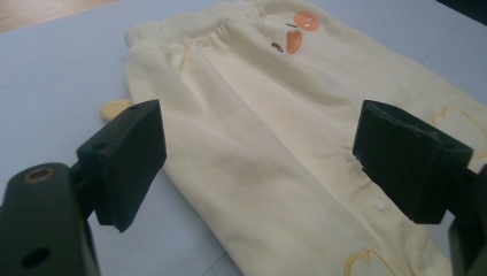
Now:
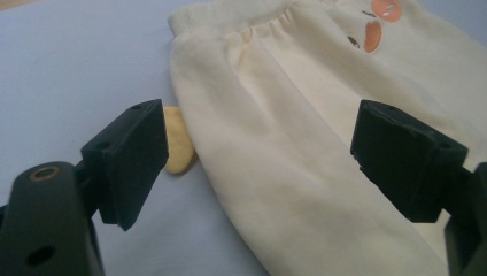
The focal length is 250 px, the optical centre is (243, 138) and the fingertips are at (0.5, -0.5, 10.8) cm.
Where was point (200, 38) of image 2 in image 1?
[146, 47]
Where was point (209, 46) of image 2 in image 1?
[154, 52]
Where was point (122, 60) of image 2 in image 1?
[87, 68]
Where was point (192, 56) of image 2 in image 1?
[140, 60]
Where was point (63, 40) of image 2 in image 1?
[39, 56]
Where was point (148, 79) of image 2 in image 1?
[109, 82]
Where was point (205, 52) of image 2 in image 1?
[150, 56]
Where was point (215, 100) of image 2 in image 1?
[159, 92]
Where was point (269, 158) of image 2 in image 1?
[199, 130]
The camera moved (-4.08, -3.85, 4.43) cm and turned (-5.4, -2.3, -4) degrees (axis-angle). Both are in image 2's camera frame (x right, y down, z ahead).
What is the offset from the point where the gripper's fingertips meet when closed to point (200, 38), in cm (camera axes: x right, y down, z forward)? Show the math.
In image 1: (146, 47)
Lens distortion: small
With the camera's turn undone = (146, 47) rotated by (5.4, 2.3, 4) degrees = (161, 14)
Parallax in x = 161 − 200 = -39 px
Pixels from centre = 161 − 243 = -82 px
Depth = (focal length × move right − pixels from centre × move ahead) ÷ parallax = (250 × (-4.08) − (-82) × 4.43) ÷ (-39) = (-1020 − (-363.26)) ÷ (-39) = -656.74 ÷ (-39) = 16.8 cm
Right of the camera = (x − centre x) × depth ÷ focal length = (200 − 243) × 16.8 ÷ 250 = -2.9 cm
Down from the camera = (y − centre y) × depth ÷ focal length = (38 − 138) × 16.8 ÷ 250 = -6.7 cm
Offset = (right, down, depth) − fingertips = (-2.9, -6.7, 16.8) − (0.5, -0.5, 10.8) = (-3.4, -6.2, 6.0) cm
Would the fingertips close on that exact spot? no
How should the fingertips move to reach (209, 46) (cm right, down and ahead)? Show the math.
In image 1: (154, 52)
Lens distortion: small
With the camera's turn undone = (154, 52) rotated by (5.4, 2.3, 4) degrees = (169, 20)
Parallax in x = 169 − 209 = -40 px
Pixels from centre = 169 − 243 = -74 px
Depth = (focal length × move right − pixels from centre × move ahead) ÷ parallax = (250 × (-4.08) − (-74) × 4.43) ÷ (-40) = (-1020 − (-327.82)) ÷ (-40) = -692.18 ÷ (-40) = 17.3 cm
Right of the camera = (x − centre x) × depth ÷ focal length = (209 − 243) × 17.3 ÷ 250 = -2.4 cm
Down from the camera = (y − centre y) × depth ÷ focal length = (46 − 138) × 17.3 ÷ 250 = -6.4 cm
Offset = (right, down, depth) − fingertips = (-2.4, -6.4, 17.3) − (0.5, -0.5, 10.8) = (-2.9, -5.9, 6.5) cm
Would the fingertips close on that exact spot? no
